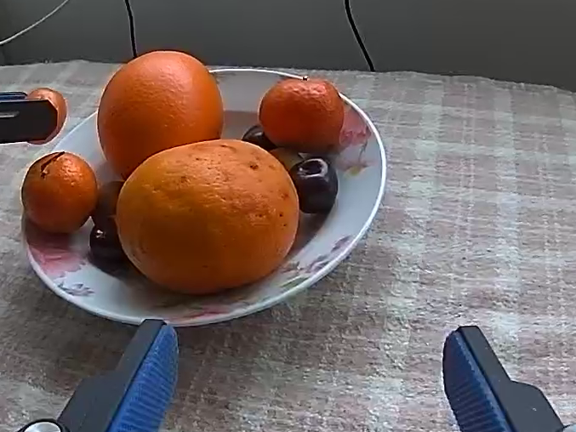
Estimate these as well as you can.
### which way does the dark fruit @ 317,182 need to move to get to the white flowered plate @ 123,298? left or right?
left

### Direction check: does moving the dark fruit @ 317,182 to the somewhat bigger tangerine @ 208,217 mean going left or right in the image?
left

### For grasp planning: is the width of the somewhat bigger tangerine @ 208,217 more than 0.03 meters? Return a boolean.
true

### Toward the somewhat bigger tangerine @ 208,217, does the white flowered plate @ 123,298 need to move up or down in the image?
up

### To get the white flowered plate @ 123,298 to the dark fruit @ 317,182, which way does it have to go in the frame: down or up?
up

